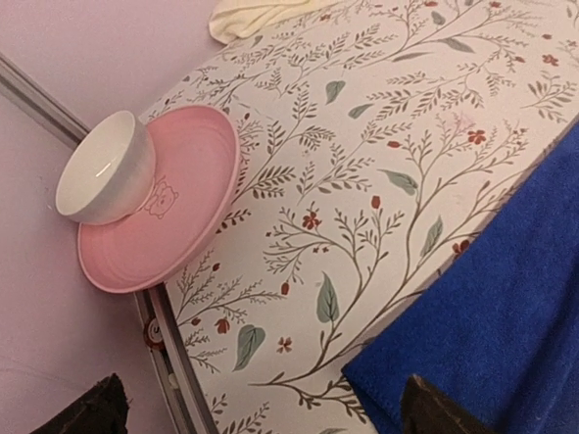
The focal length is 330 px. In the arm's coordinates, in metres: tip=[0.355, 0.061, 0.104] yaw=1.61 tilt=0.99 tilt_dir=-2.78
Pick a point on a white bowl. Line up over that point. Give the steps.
White bowl: at (99, 191)
Where the gripper would land: (340, 392)
Offset right in the image: about -0.163 m
Offset up in the image: about 0.146 m
Image right, in the arm's axes = (cos(yaw), sin(yaw)) = (cos(1.61), sin(1.61)) = (-0.039, 0.999)
Image up, in the arm's axes = (-sin(yaw), cos(yaw)) = (-0.999, -0.039)
Move = offset right * image right + offset up * image up = -0.163 * (-0.039, 0.999) + 0.146 * (-0.999, -0.039) = (-0.139, -0.169) m
Goal = tip + move = (0.355, 0.061) + (-0.139, -0.169) = (0.216, -0.108) m
Length of the move = sqrt((-0.139)^2 + (-0.169)^2) = 0.219 m
Lined up before the move (within 0.02 m)? 0.219 >= 0.02, so no
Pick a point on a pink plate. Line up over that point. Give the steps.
Pink plate: at (126, 255)
Where the gripper would land: (340, 392)
Offset right in the image: about -0.191 m
Offset up in the image: about 0.121 m
Image right, in the arm's axes = (cos(yaw), sin(yaw)) = (cos(1.61), sin(1.61)) = (-0.039, 0.999)
Image up, in the arm's axes = (-sin(yaw), cos(yaw)) = (-0.999, -0.039)
Move = offset right * image right + offset up * image up = -0.191 * (-0.039, 0.999) + 0.121 * (-0.999, -0.039) = (-0.113, -0.196) m
Goal = tip + move = (0.355, 0.061) + (-0.113, -0.196) = (0.242, -0.135) m
Length of the move = sqrt((-0.113)^2 + (-0.196)^2) = 0.226 m
Lined up before the move (within 0.02 m)? 0.226 >= 0.02, so no
